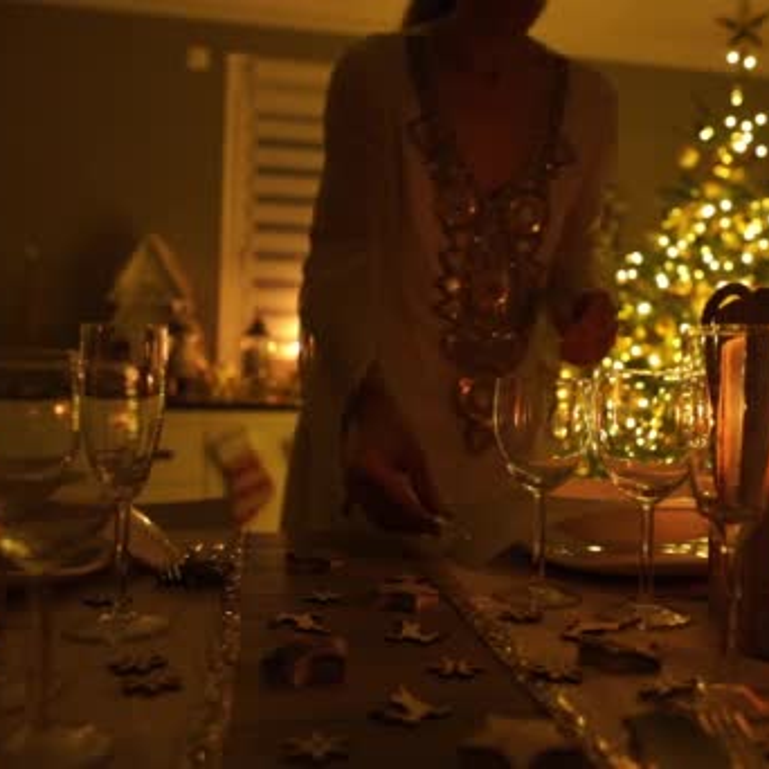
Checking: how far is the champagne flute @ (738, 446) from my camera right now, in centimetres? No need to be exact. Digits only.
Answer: 93
